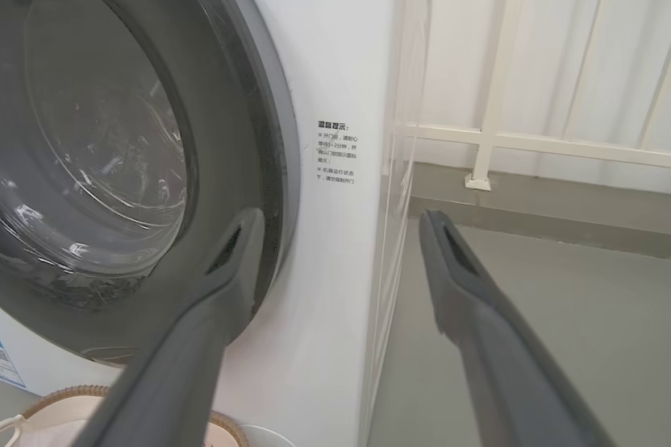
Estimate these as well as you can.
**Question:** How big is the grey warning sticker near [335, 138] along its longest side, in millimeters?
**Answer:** 49 mm.

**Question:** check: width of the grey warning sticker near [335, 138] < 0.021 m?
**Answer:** No.

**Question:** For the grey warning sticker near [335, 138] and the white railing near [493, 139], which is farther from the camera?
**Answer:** The white railing.

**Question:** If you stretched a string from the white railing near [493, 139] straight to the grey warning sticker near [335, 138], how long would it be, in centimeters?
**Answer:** 101.0 cm.

